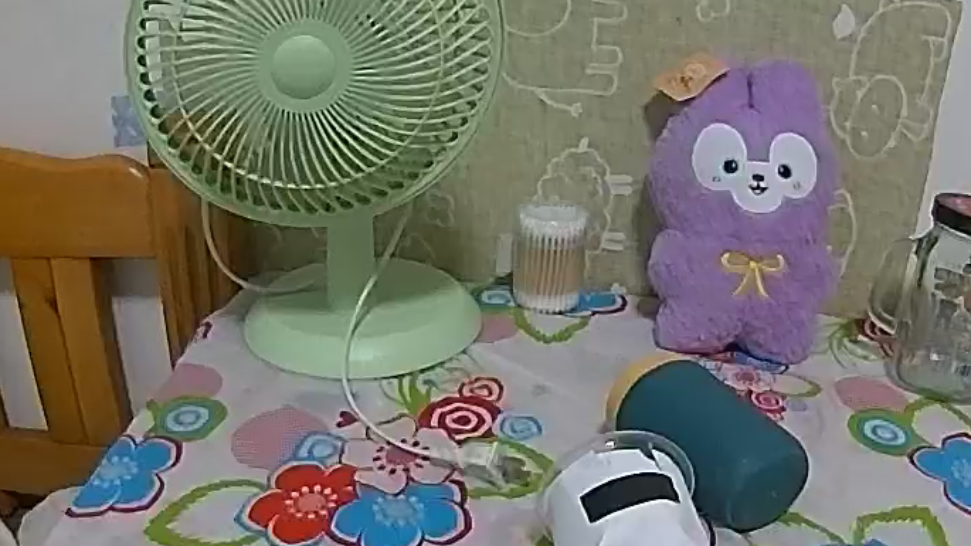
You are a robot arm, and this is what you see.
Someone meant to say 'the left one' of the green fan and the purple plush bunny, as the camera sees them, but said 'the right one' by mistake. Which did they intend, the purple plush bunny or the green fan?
The green fan

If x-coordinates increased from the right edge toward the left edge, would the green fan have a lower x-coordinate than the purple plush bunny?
No

